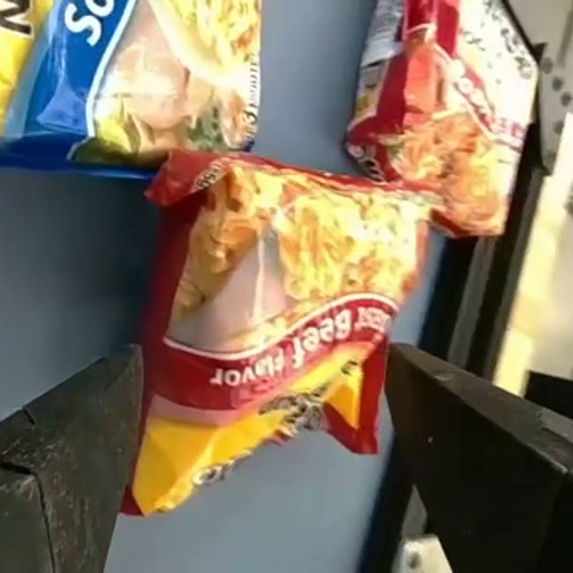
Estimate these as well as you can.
- How far should the end effector advance along its axis to be level with the crinkly red beef packet at (x=271, y=325)?
A. 2.9cm
B. 6.2cm
C. 13.3cm
D. 28.2cm
- A
